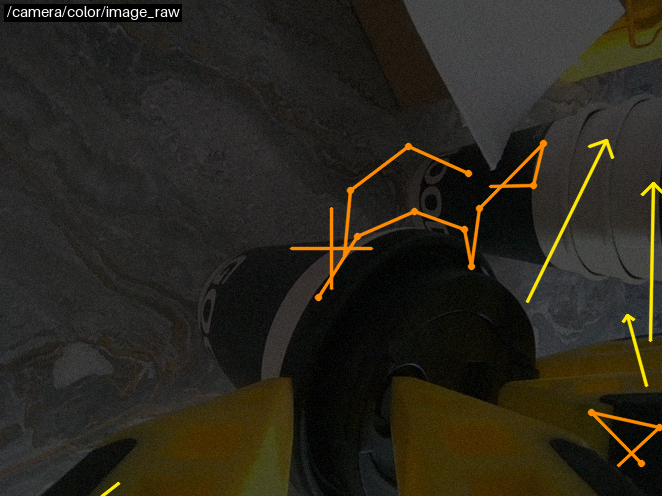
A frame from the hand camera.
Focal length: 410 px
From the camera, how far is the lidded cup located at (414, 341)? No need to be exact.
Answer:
10 cm
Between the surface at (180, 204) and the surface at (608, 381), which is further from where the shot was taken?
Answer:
The surface at (180, 204)
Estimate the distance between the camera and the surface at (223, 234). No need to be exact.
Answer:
20 cm
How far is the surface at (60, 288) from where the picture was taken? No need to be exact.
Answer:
16 cm
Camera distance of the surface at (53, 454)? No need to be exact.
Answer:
17 cm
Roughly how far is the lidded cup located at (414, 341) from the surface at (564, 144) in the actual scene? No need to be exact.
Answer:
14 cm
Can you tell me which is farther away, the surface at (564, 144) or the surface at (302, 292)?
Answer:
The surface at (564, 144)
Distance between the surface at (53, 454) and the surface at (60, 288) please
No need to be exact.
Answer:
7 cm
